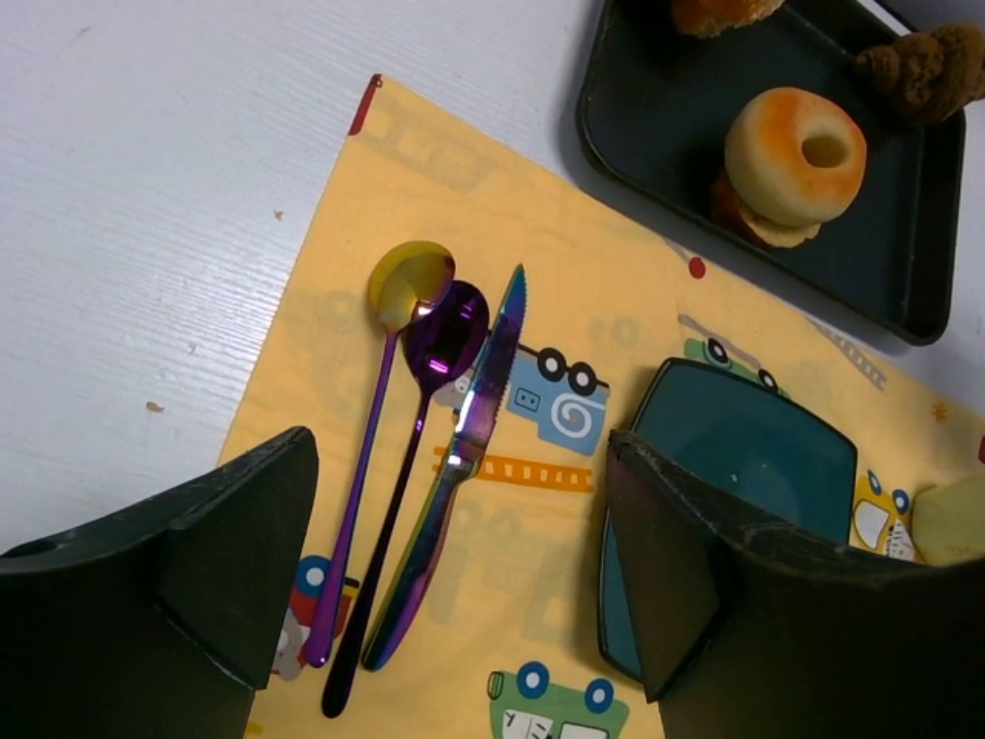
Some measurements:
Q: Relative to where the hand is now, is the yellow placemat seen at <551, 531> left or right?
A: right
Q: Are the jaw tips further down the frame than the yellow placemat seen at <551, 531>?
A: no
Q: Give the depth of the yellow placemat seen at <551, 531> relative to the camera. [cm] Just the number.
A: 32.3
